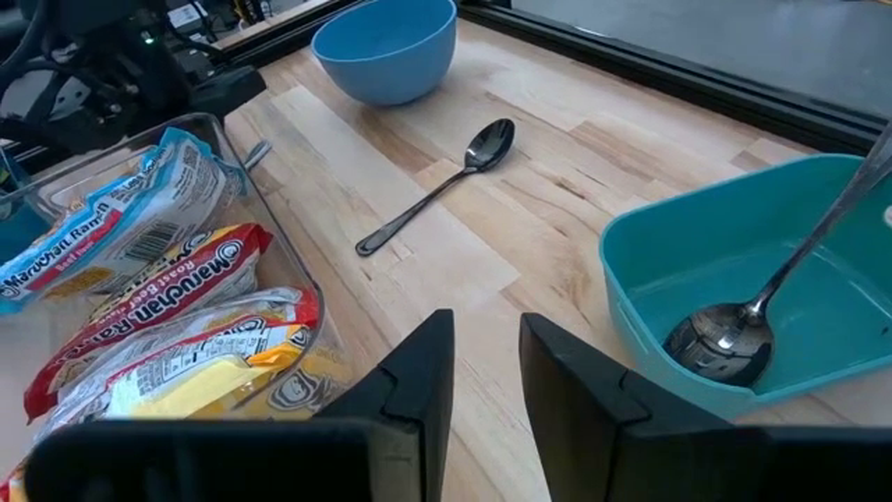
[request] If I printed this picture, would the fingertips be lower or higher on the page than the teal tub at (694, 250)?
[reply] lower
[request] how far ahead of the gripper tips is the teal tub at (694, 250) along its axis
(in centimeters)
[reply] ~15.5 centimeters
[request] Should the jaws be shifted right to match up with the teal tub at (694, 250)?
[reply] yes
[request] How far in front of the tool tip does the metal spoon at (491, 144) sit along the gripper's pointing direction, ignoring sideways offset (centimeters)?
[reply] ~29.1 centimeters
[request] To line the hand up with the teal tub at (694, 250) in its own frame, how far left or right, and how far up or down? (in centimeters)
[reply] 13.7 centimeters to the right, 3.6 centimeters down
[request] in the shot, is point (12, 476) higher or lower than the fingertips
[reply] lower
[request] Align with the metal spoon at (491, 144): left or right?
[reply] right
